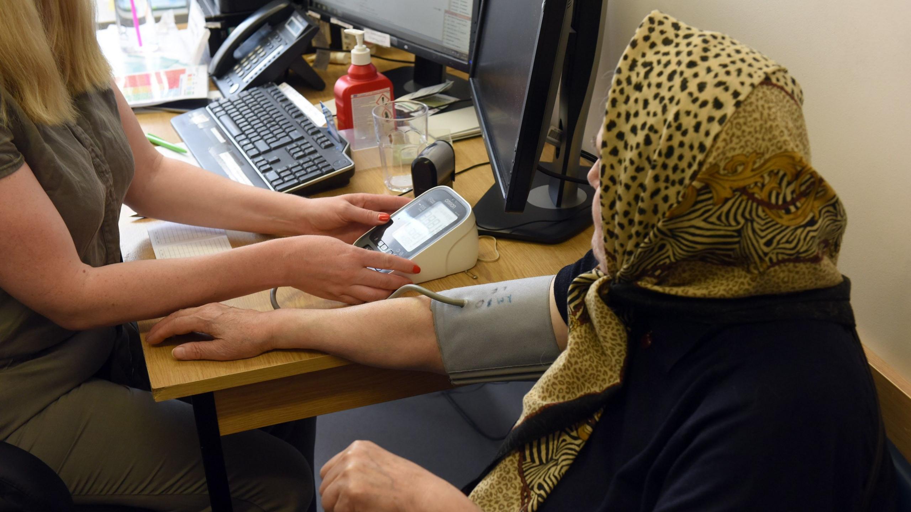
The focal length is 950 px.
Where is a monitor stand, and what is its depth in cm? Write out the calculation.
Location: (537, 211)
Edges: (477, 220), (590, 203)
Size in pixels = √((590 - 477)² + (220 - 203)²) = 114 px
True size ≈ 17.6 cm
Depth = focal length · true size / size in pixels = 950 · 17.6 / 114 = 146.7 cm
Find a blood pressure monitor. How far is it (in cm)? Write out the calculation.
Location: (429, 234)
Edges: (354, 242), (477, 230)
Size in pixels = √((477 - 354)² + (242 - 230)²) = 124 px
True size ≈ 17.1 cm
Depth = focal length · true size / size in pixels = 950 · 17.1 / 124 = 131.0 cm
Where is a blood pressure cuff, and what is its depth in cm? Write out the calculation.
Location: (496, 332)
Edges: (439, 345), (549, 318)
Size in pixels = √((549 - 439)² + (345 - 318)²) = 113 px
True size ≈ 14.8 cm
Depth = focal length · true size / size in pixels = 950 · 14.8 / 113 = 124.4 cm
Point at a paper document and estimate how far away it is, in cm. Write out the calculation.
Location: (164, 85)
Edges: (120, 90), (207, 81)
Size in pixels = √((207 - 120)² + (90 - 81)²) = 87 px
True size ≈ 17.6 cm
Depth = focal length · true size / size in pixels = 950 · 17.6 / 87 = 192.2 cm
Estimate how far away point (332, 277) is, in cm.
126.8
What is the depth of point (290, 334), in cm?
121.0
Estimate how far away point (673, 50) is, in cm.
98.3
